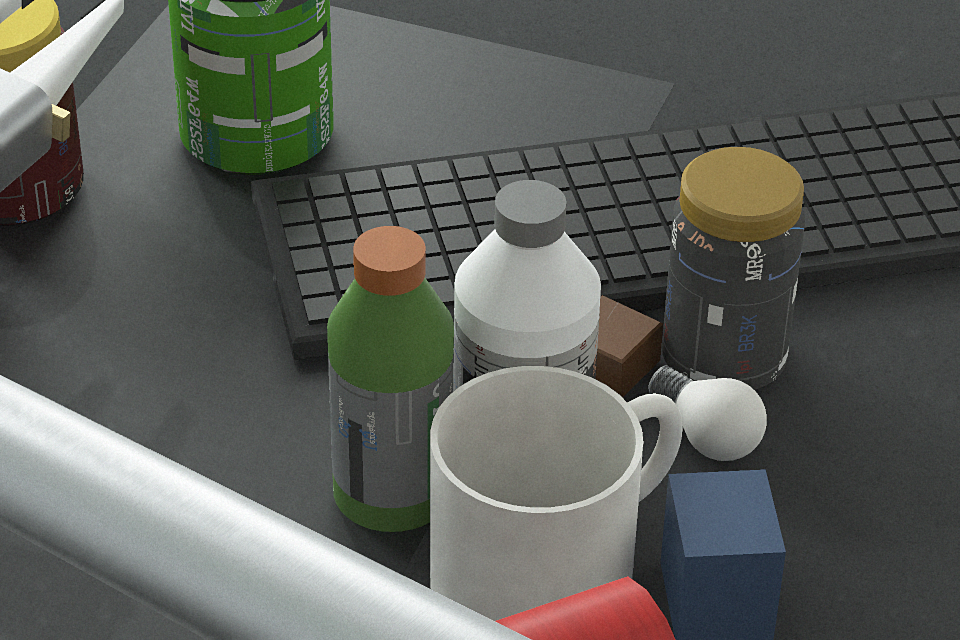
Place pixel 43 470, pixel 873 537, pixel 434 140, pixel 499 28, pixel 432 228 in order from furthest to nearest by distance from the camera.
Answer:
pixel 499 28 → pixel 434 140 → pixel 432 228 → pixel 873 537 → pixel 43 470

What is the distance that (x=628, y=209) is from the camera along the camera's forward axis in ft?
3.985

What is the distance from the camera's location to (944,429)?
111.9 centimetres

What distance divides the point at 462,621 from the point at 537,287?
0.335m

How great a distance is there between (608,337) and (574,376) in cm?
11.4

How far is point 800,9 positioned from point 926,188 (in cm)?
19.6

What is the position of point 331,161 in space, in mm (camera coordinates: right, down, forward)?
(-79, -84, 1270)

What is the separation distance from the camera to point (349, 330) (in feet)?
3.289

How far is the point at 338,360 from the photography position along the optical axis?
39.82 inches

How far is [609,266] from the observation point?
118.0cm

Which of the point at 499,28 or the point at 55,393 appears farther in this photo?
the point at 499,28

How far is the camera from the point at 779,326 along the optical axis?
1.112 meters

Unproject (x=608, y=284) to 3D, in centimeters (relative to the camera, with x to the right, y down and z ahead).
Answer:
(6.3, -1.7, 117.4)

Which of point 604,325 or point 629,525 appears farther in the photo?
point 604,325

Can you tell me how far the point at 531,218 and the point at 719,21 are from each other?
419 mm

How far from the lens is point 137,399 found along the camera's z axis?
3.697ft

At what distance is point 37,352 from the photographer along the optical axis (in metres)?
1.151
